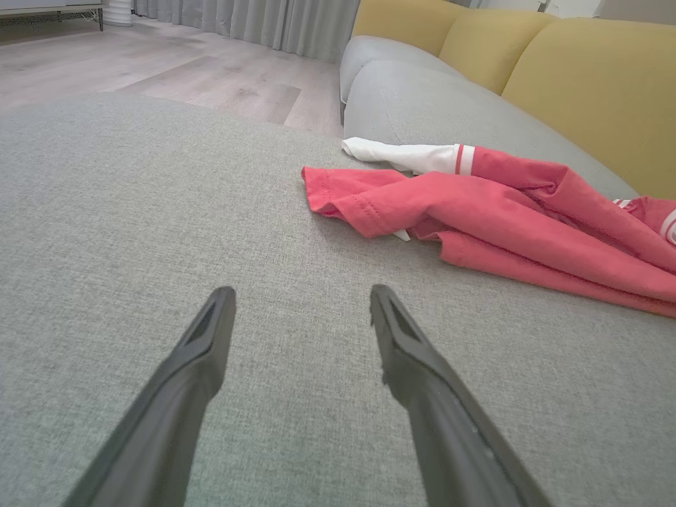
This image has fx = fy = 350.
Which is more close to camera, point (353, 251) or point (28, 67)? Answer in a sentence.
Point (353, 251) is closer to the camera.
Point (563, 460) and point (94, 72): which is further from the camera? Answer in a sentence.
The farther one is point (94, 72).
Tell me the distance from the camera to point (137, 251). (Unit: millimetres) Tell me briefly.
176 millimeters, roughly.
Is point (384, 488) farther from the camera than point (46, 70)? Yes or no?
no
